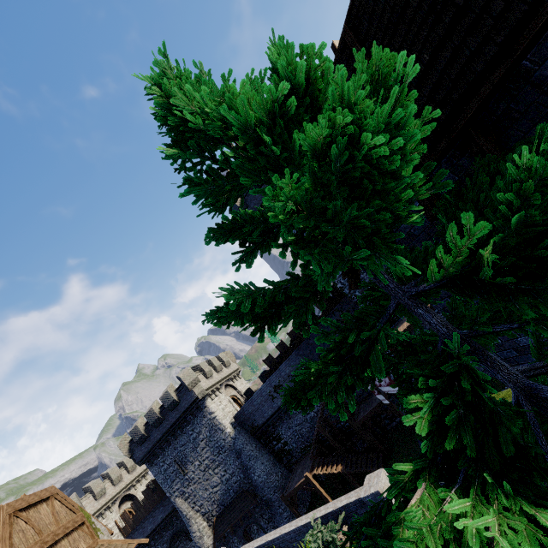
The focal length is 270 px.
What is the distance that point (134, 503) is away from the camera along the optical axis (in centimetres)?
3125

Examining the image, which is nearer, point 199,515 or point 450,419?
point 450,419

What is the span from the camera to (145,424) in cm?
2853

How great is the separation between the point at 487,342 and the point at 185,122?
4.33 meters

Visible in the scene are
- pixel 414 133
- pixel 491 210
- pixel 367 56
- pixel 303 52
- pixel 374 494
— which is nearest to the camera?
pixel 414 133

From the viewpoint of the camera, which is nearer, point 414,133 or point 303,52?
point 414,133

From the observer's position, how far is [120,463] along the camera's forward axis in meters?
36.9

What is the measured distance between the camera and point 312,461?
22.2 metres

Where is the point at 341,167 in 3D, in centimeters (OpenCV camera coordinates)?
(40, -63, 162)

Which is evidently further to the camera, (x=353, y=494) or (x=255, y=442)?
(x=255, y=442)

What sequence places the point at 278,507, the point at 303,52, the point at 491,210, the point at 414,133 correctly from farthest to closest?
the point at 278,507, the point at 491,210, the point at 303,52, the point at 414,133

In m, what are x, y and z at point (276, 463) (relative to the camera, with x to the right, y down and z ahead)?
(0.29, 18.15, 26.22)

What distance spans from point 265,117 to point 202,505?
1376 inches

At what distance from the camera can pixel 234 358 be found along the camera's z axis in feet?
124

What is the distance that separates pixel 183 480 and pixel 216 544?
614 cm

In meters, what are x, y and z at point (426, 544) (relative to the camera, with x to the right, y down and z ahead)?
(1.03, 1.83, 1.85)

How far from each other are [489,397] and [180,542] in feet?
148

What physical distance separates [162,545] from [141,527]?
9.92ft

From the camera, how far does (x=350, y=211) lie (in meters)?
1.62

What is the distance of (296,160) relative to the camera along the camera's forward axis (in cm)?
236

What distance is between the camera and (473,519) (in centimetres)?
165

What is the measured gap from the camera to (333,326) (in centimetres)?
288

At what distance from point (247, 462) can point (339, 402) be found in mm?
28485
